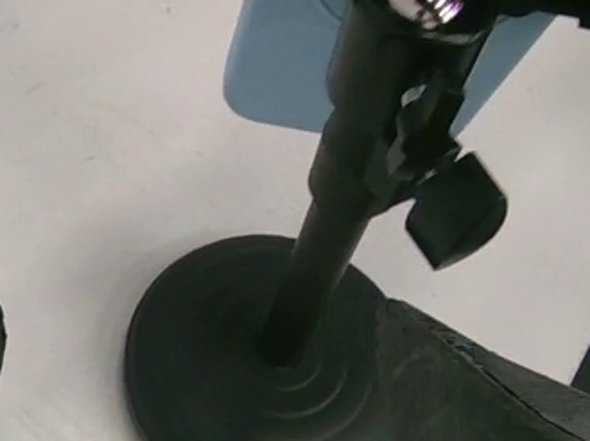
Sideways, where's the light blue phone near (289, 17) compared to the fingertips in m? right by 0.025 meters
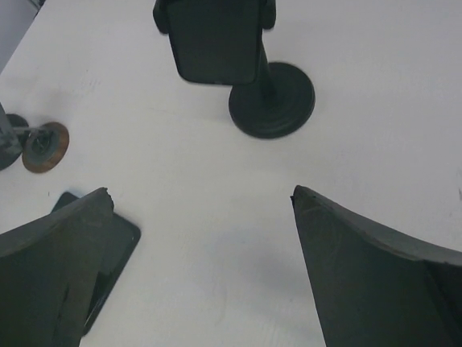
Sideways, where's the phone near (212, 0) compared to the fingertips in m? right by 0.006 meters
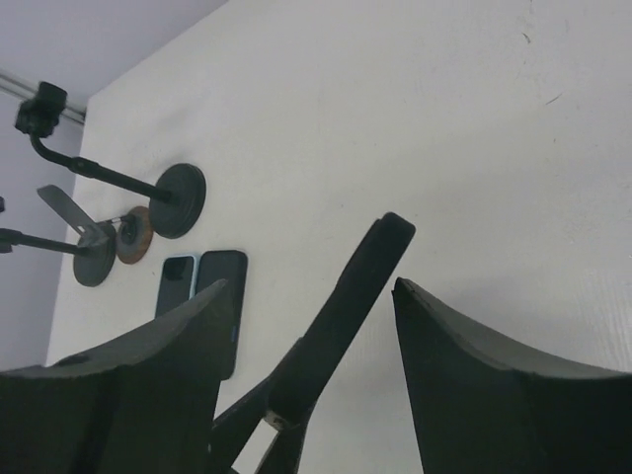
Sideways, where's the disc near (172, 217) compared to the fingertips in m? left by 0.200 meters
